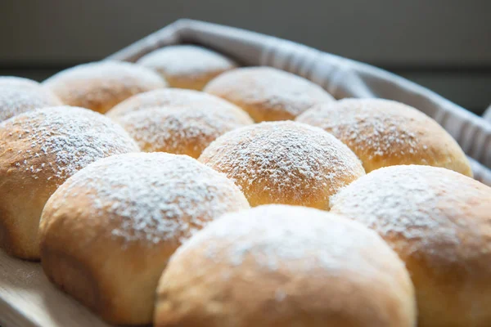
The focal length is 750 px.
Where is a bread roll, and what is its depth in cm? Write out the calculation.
Location: (128, 228)
Endpoints: (54, 282), (208, 167)
Apparent span = sqrt((208 - 54)**2 + (282 - 167)**2) = 192 px
Physical span ~ 7.6 cm
Distance from the camera = focal length * physical span / apparent span = 750 * 7.6 / 192 = 29.7 cm
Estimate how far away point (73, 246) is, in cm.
29.4
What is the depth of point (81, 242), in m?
0.293
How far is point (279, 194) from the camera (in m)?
0.336
